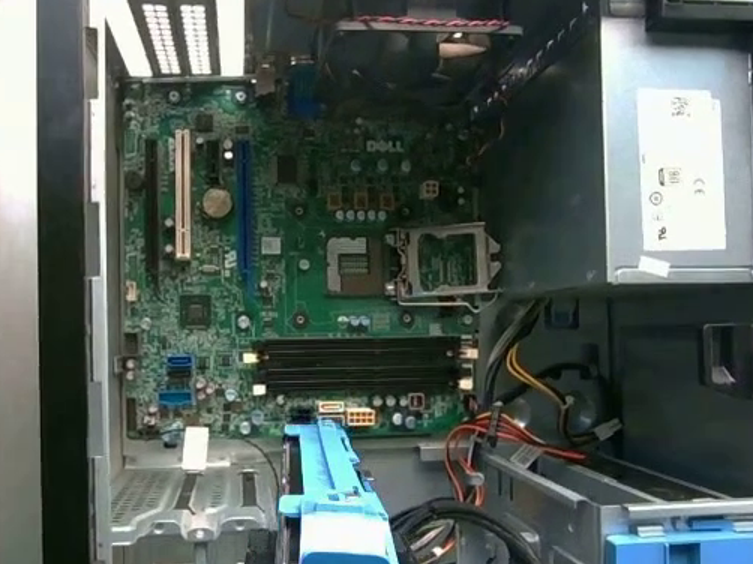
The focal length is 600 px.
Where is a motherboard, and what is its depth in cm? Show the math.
Position in the image: (303, 269)
Opposite edges: (125, 260), (482, 262)
Apparent size = √((482 − 125)² + (262 − 260)²) = 357 px
True size ≈ 23.9 cm
Distance = focal length × true size ÷ apparent size = 600 × 23.9 ÷ 357 = 40.2 cm
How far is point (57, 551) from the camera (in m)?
0.24
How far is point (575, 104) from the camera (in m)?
0.30
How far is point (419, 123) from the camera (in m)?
0.42
